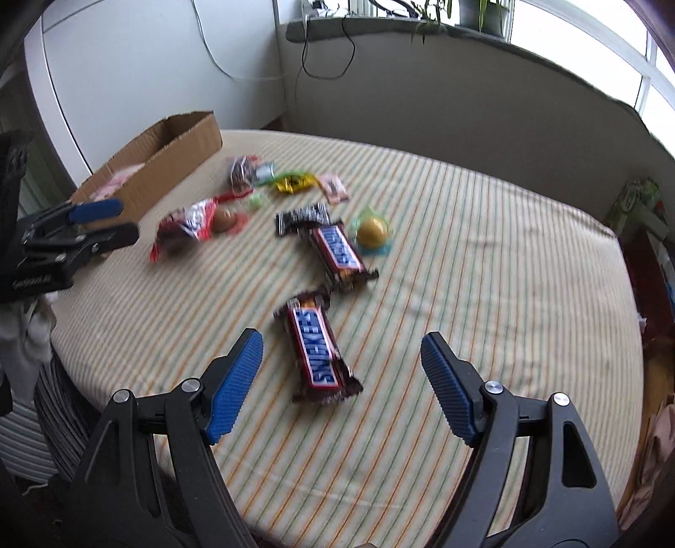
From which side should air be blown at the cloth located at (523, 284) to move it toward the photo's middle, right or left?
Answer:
right
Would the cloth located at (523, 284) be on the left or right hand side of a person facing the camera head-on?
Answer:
left
